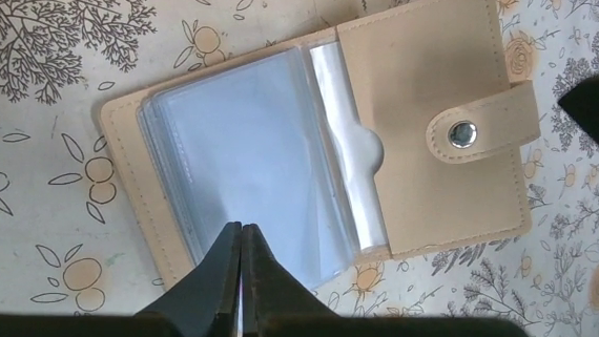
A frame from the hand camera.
To drop the card holder at pixel (403, 70) out of the shot soonest, which way should the camera pan, right or left?
[A] left
[B] right
=> [A]
If this photo were rotated a quarter turn clockwise, which part would the card holder at pixel (403, 70) end up in, top or bottom?
[A] top
[B] bottom
=> [B]
